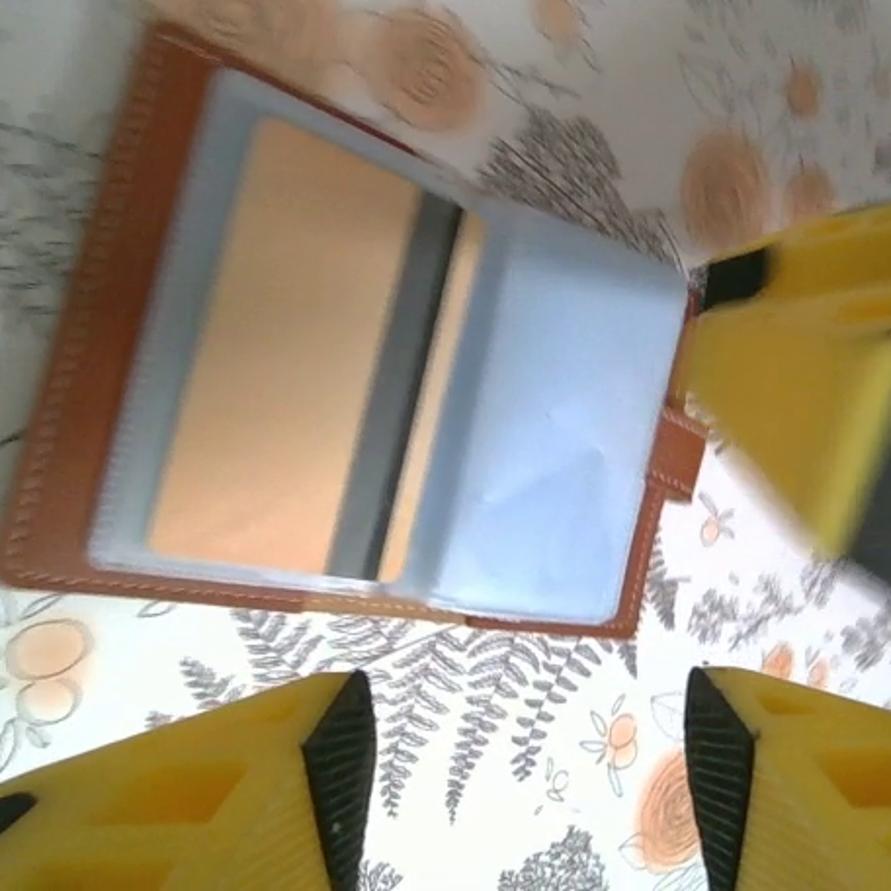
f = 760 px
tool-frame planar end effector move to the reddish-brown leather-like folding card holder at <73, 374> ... 7.9 centimeters to the left / 2.2 centimeters up
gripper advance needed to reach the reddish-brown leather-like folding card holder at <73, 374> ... 5.2 centimeters
